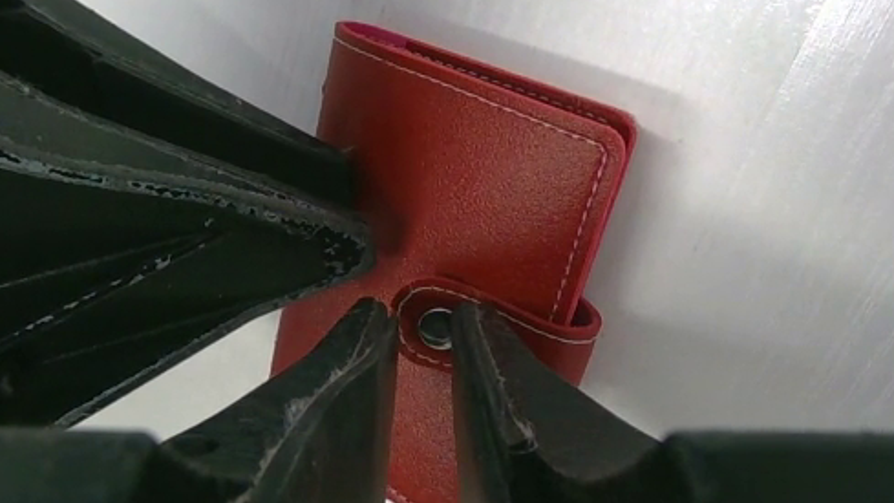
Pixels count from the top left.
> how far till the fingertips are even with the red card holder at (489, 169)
It's 2.1 cm.
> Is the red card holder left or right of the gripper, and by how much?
About 1.3 cm right.
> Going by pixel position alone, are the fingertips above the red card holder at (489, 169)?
No.
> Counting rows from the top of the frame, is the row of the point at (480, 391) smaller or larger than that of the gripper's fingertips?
The row number is larger for the point at (480, 391).
